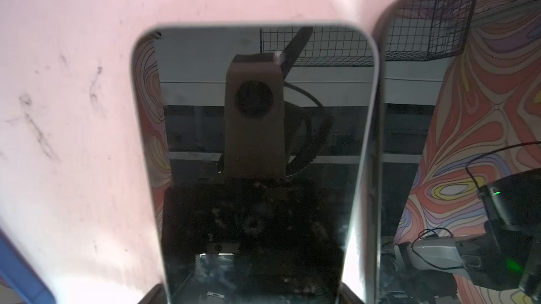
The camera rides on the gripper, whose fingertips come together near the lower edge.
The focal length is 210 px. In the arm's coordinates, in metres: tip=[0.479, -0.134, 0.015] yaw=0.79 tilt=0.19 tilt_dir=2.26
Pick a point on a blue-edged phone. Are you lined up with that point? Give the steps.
Blue-edged phone: at (1, 301)
Going straight down, the gripper lands at: (248, 296)
Error right in the picture ≈ -0.106 m
Error up in the picture ≈ 0.003 m
Picture right, in the arm's axes = (cos(yaw), sin(yaw)) = (cos(0.79), sin(0.79)) = (0.704, 0.710)
Picture up, in the arm's axes = (-sin(yaw), cos(yaw)) = (-0.710, 0.704)
Move = error right × picture right + error up × picture up = -0.106 × (0.704, 0.710) + 0.003 × (-0.710, 0.704) = (-0.077, -0.073) m
Target = tip + move = (0.479, -0.134) + (-0.077, -0.073) = (0.402, -0.207) m
Length of the move = √((-0.077)² + (-0.073)²) = 0.106 m
Lined up (within 0.02 m)? 0.106 ≥ 0.02, so no
